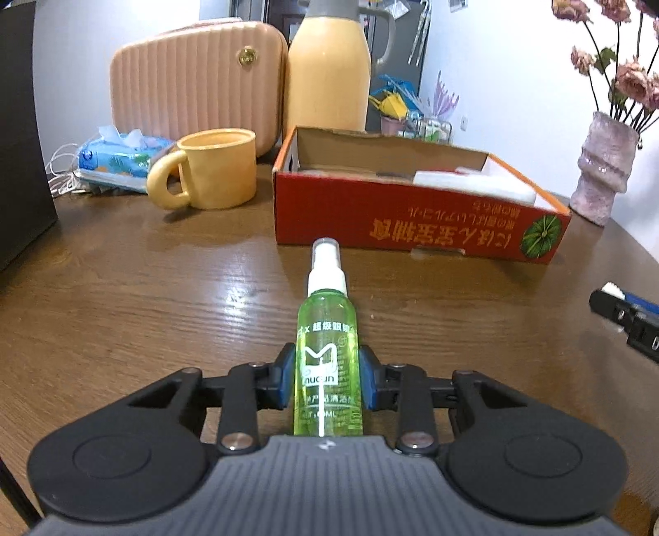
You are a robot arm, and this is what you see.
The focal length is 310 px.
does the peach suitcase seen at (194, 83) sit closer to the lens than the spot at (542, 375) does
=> No
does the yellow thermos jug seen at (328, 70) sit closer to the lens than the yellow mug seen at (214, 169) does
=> No
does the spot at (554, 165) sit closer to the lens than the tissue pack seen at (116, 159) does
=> No
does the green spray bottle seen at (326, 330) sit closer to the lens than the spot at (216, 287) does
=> Yes
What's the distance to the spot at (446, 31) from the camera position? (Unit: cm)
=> ~174.7 cm
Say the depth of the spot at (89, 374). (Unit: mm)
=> ~148 mm
